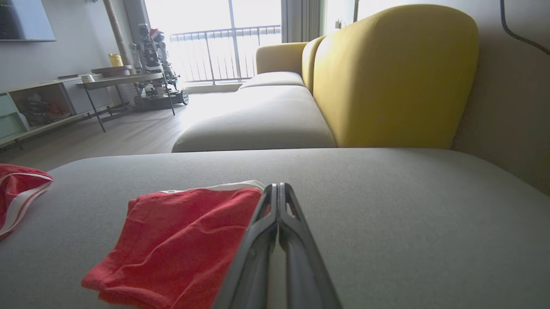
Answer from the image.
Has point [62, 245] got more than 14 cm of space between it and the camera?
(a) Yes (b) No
(a)

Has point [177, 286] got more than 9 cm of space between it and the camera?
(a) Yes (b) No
(a)

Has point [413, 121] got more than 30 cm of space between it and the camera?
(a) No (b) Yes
(b)

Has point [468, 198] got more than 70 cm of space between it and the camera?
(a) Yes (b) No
(b)

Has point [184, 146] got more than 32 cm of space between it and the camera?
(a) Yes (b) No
(a)

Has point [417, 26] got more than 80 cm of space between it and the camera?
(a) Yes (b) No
(b)

